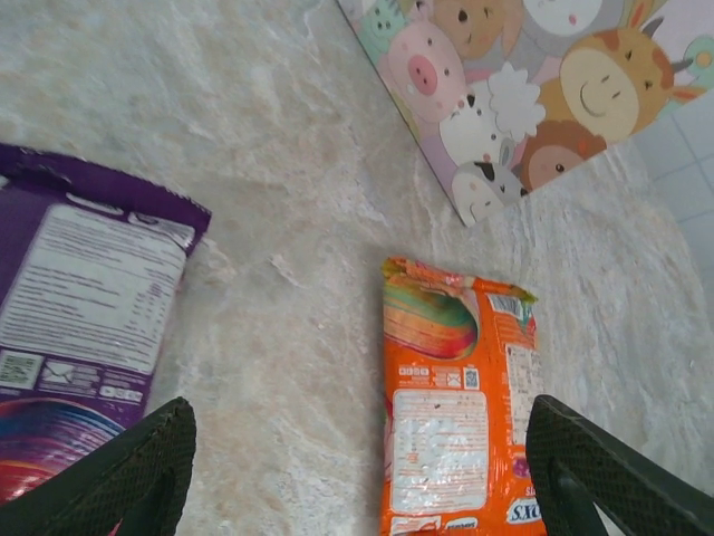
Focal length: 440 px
Question: Judge whether point column 712, row 245 lies more than 100 cm away from the camera. (Y/N)
Answer: N

Question: Judge whether point column 654, row 316 lies more than 30 cm away from the camera. (Y/N)
Answer: Y

Question: Judge whether point column 79, row 338 lies more than 24 cm away from the camera. (Y/N)
Answer: N

